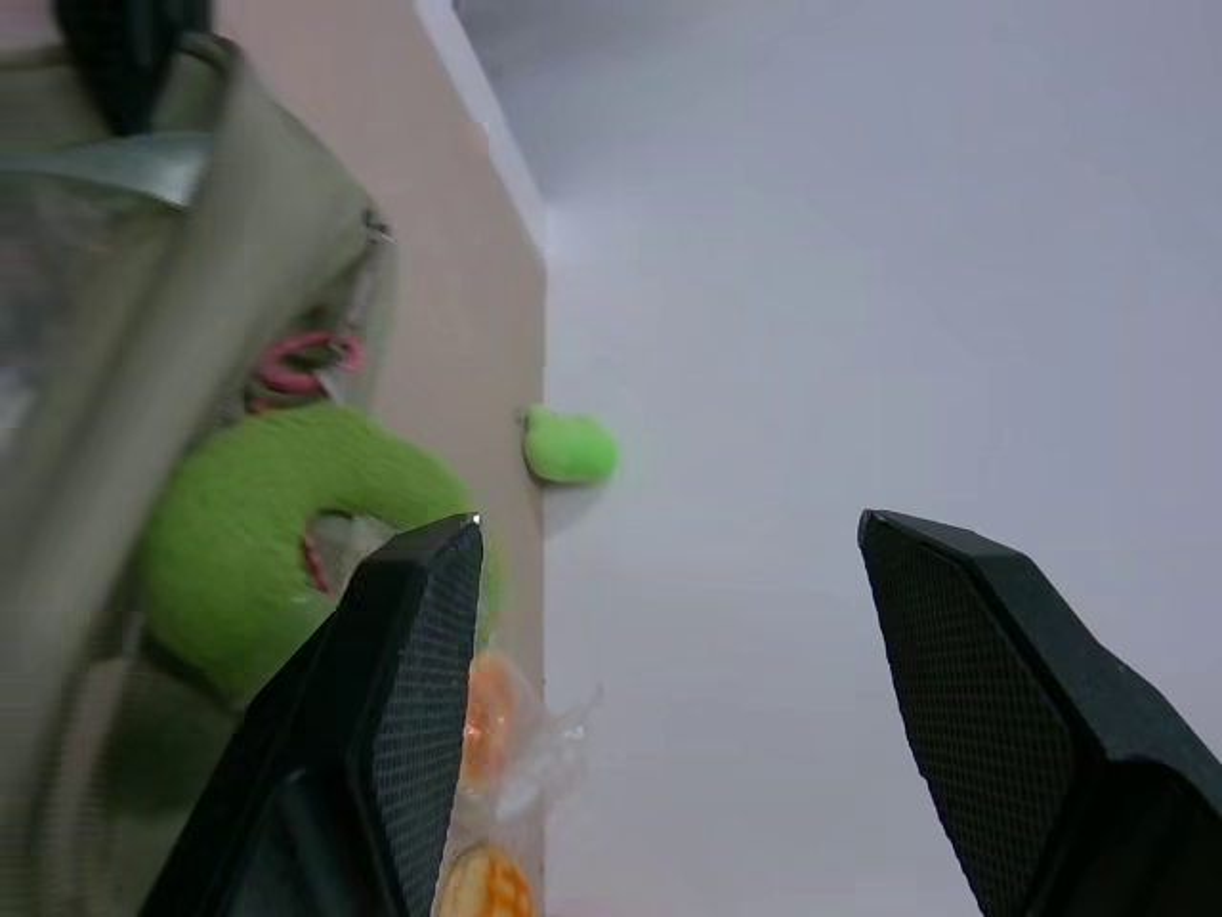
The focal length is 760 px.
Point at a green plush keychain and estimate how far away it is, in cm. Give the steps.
Pixel: (566, 447)
Edge pixels: (524, 444), (615, 444)
Apparent span = 615 - 524 = 91 px
Physical span ≈ 9.1 cm
Distance from the camera = focal length · physical span / apparent span = 760 · 9.1 / 91 = 76.0 cm
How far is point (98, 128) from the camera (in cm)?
18.1
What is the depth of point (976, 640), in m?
0.073
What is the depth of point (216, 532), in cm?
13.5
